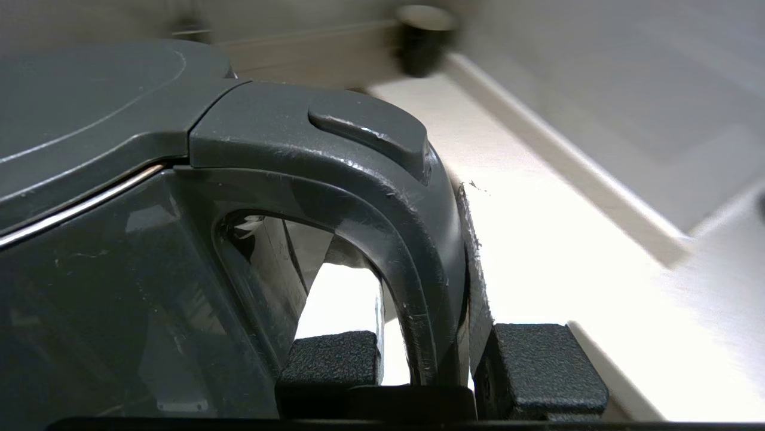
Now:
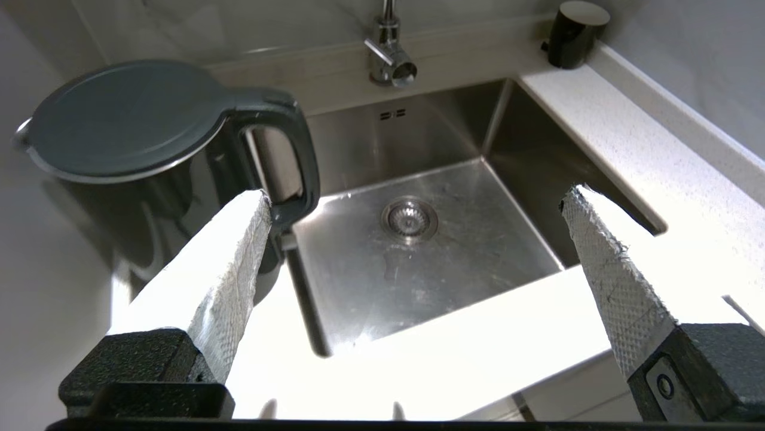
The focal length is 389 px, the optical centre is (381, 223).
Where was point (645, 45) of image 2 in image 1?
[489, 51]
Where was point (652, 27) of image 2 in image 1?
[493, 32]
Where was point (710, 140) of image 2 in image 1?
[557, 149]
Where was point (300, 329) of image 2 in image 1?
out of view
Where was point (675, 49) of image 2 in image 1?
[515, 55]
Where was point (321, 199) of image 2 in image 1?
hidden
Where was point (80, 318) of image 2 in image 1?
out of view
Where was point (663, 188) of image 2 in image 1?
[515, 205]
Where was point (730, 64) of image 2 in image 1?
[564, 71]
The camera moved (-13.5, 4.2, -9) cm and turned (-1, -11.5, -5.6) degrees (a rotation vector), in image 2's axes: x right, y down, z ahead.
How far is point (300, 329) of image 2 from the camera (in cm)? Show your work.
In image 1: out of view, so can't triangulate
Depth ≈ 42.6 cm
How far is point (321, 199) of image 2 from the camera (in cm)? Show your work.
In image 1: hidden, so can't triangulate
Depth ≈ 81.2 cm
